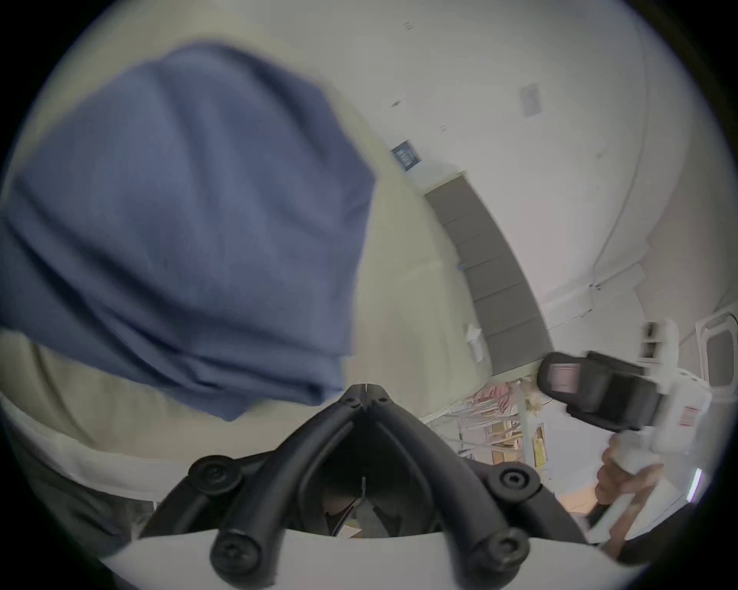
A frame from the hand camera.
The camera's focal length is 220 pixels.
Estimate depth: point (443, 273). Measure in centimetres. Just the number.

65.6

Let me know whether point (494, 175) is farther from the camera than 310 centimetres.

no

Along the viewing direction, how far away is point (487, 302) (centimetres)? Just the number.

83.9

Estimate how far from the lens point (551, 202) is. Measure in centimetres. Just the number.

146.4

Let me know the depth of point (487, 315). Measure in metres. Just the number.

0.823

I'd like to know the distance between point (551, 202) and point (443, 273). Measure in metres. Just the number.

1.884

